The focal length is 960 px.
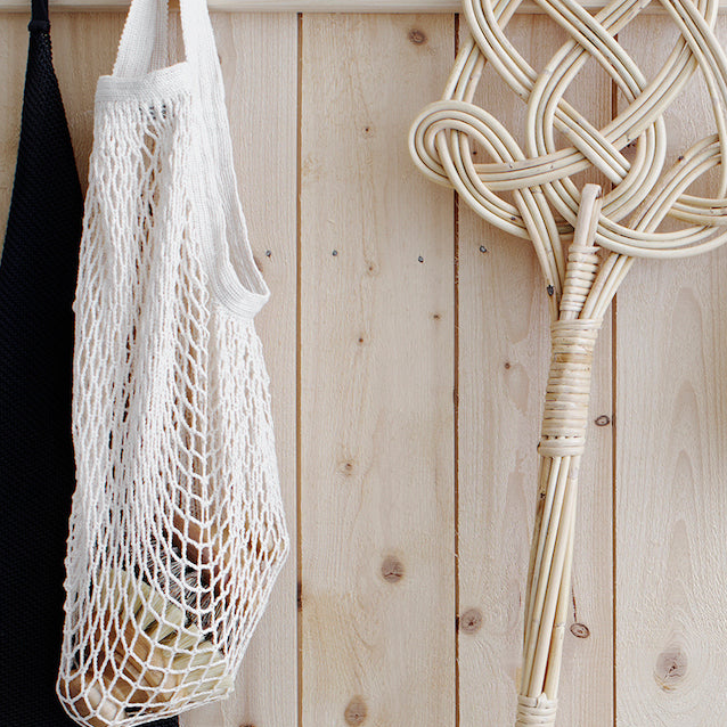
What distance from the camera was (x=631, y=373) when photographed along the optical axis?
2.76 feet

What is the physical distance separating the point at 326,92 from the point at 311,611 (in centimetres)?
46

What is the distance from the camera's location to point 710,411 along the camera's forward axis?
834mm

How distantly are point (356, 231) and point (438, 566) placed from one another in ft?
1.01

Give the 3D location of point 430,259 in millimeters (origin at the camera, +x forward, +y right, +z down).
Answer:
(852, 60, -94)

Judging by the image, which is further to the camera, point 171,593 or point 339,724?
point 339,724

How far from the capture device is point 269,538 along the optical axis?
2.58ft

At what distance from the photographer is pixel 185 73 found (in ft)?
2.47

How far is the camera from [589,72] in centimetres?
82

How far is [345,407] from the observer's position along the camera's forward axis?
2.83 feet

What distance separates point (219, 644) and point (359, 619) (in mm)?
155

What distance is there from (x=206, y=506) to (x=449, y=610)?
0.84ft

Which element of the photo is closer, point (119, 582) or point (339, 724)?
point (119, 582)

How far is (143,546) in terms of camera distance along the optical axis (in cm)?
74

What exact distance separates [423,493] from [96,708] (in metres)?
0.31

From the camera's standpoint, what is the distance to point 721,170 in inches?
30.5

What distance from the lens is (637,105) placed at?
777mm

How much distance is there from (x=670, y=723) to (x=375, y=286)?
0.47 m

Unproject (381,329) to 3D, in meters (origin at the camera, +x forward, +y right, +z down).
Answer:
(0.86, 0.02, -0.03)

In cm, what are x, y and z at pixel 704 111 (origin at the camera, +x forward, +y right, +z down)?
(82, 30, -22)
